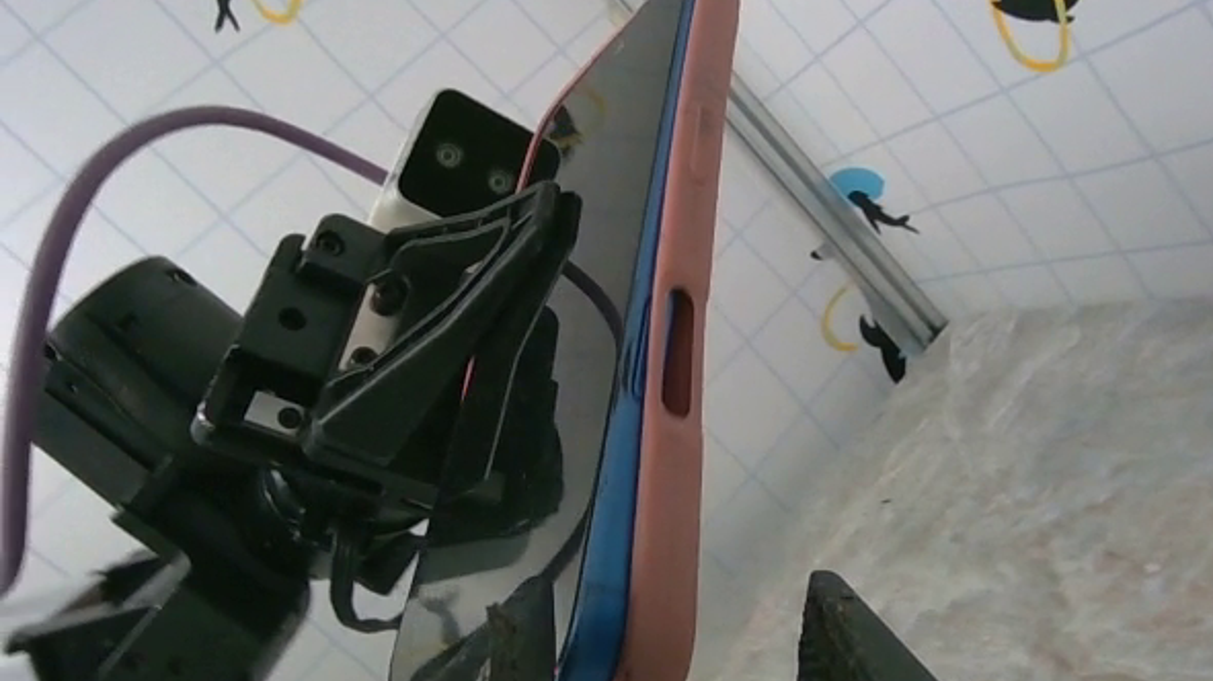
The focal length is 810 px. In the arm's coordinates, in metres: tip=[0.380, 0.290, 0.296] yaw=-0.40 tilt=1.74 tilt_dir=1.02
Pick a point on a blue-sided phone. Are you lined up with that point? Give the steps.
Blue-sided phone: pixel (598, 341)
Going straight down, the gripper lands: below the picture
Gap right in the picture ~ 0.005 m
Gap up in the picture ~ 0.044 m
Picture right, in the arm's axes = (cos(yaw), sin(yaw)) = (cos(-0.40), sin(-0.40)) = (0.921, -0.389)
Picture up, in the arm's axes = (-sin(yaw), cos(yaw)) = (0.389, 0.921)
Move = gap right * picture right + gap up * picture up = 0.005 * (0.921, -0.389) + 0.044 * (0.389, 0.921) = (0.022, 0.039) m
New position = tip + move = (0.380, 0.290) + (0.022, 0.039) = (0.402, 0.329) m
Distance to move = sqrt(0.022**2 + 0.039**2) = 0.045 m
Lined up (within 0.02 m)? 0.045 >= 0.02, so no
